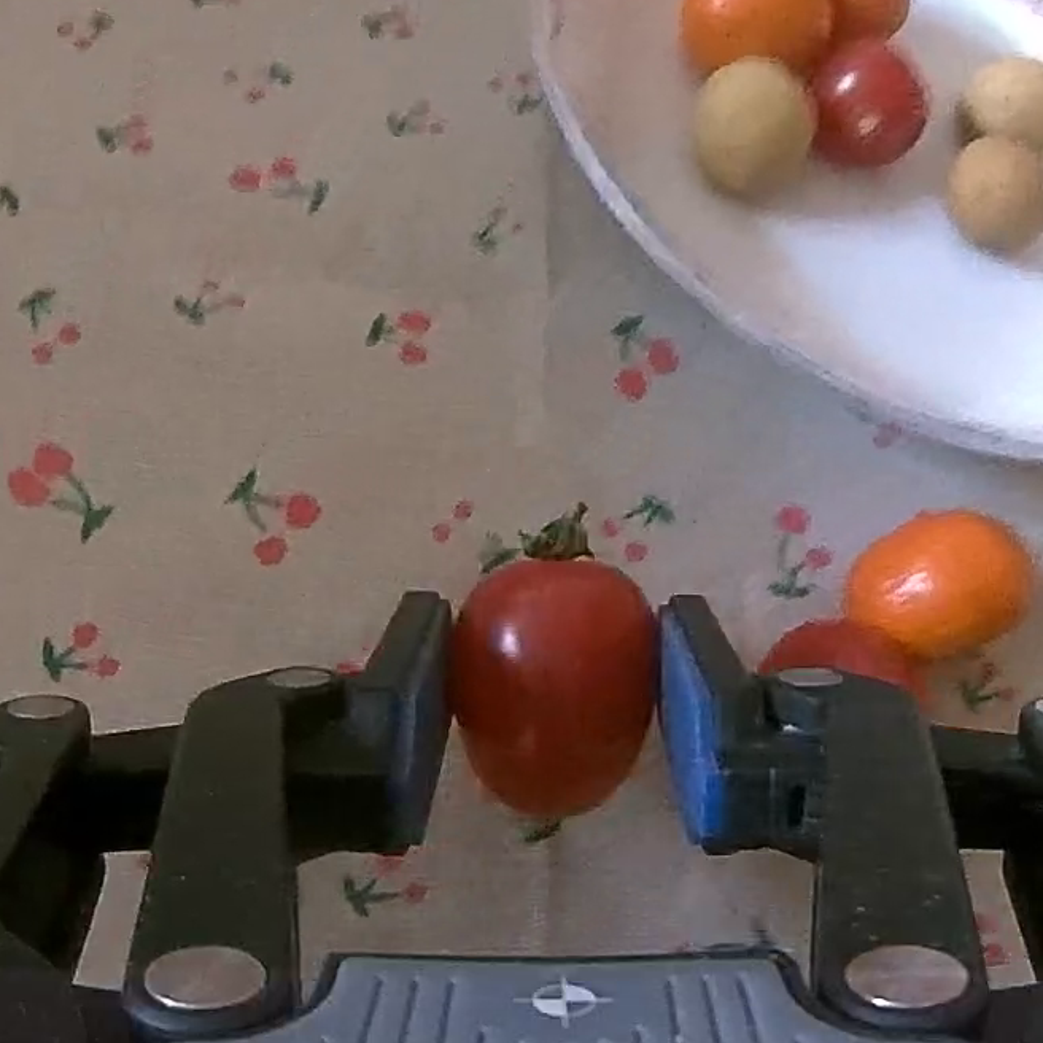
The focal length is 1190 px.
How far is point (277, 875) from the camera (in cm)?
7.2
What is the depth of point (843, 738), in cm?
9.4
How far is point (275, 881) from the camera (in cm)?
7.1
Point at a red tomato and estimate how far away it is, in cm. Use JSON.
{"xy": [552, 686], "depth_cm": 14.3}
